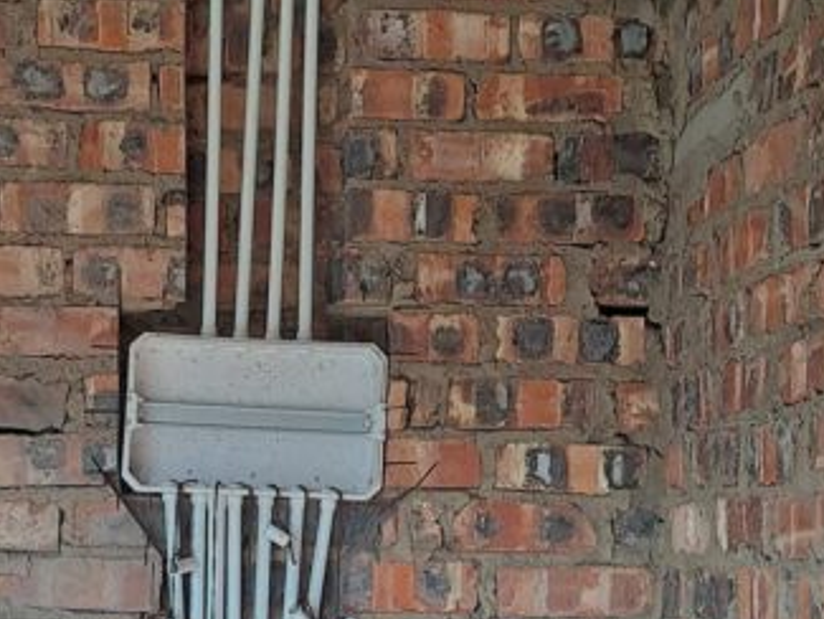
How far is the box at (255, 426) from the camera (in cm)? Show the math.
Edge pixels: (123, 411), (385, 425)
Real size: about 37.6 cm
Size in the image = sqrt((385 - 123)^2 + (425 - 411)^2) = 262 px
Focal length: about 1870 px
Depth = focal length * real size / size in the image = 1870 * 37.6 / 262 = 268.4 cm
